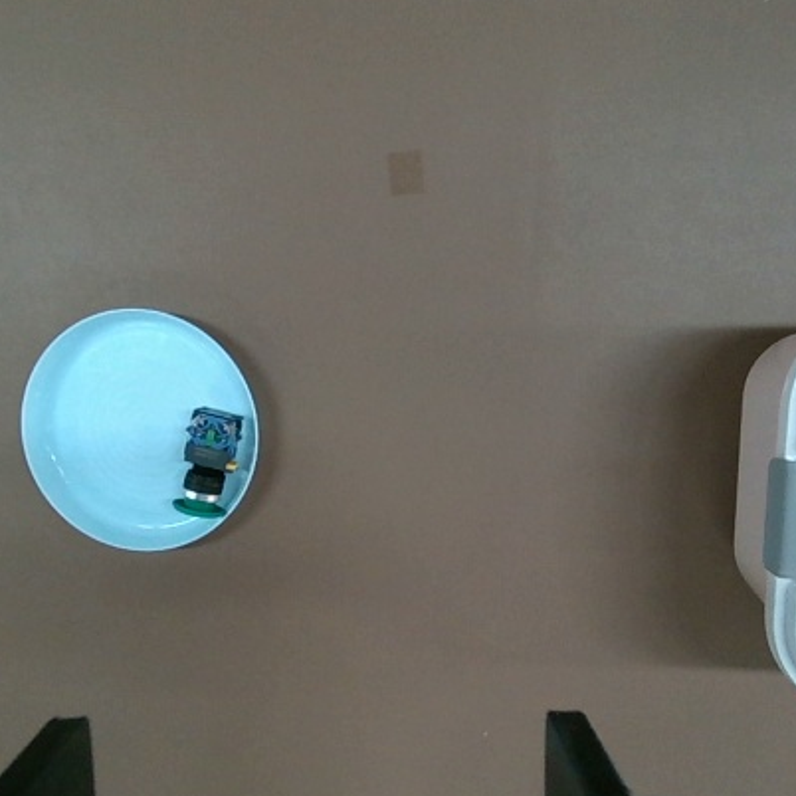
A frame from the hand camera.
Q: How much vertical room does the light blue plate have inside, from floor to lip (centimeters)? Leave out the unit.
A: 1.4
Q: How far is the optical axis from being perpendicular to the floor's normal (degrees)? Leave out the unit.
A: 83
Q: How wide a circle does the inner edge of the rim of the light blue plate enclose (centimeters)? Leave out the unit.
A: 17.5
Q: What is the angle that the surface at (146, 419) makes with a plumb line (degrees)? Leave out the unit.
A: 89
